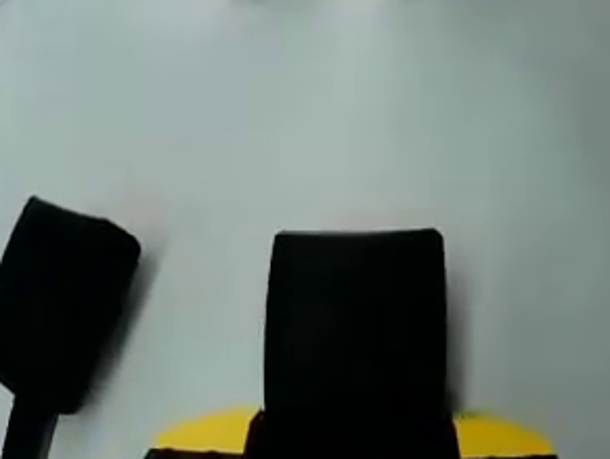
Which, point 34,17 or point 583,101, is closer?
point 583,101

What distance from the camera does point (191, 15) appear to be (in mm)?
235

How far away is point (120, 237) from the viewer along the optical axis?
154 millimetres

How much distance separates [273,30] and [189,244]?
12.2 cm

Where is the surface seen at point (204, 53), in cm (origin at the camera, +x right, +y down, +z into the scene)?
(-5.4, -9.1, 21.6)

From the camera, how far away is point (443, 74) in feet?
0.602

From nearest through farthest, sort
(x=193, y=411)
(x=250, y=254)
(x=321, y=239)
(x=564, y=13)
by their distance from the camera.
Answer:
(x=321, y=239) → (x=193, y=411) → (x=250, y=254) → (x=564, y=13)

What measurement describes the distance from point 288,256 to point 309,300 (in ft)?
0.044

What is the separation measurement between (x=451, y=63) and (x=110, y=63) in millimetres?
189

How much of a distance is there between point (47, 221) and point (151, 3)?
0.177 metres

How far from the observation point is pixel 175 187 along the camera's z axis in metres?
0.180

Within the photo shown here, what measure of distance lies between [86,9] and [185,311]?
0.248 meters

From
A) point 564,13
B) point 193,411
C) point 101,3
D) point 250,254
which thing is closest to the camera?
point 193,411

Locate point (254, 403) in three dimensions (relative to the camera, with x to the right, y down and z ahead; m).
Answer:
(-0.017, 0.057, 0.138)

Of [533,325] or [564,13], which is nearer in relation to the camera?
[533,325]

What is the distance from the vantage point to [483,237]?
0.486ft

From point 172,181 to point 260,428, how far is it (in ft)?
0.378

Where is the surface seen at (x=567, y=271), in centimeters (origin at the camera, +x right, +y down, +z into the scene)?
(9.2, 1.6, 13.6)

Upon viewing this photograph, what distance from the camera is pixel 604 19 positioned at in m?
0.185

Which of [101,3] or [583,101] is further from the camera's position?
[101,3]

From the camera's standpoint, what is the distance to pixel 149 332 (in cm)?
15.5

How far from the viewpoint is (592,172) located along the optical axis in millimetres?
150

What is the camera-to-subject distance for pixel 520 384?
124mm
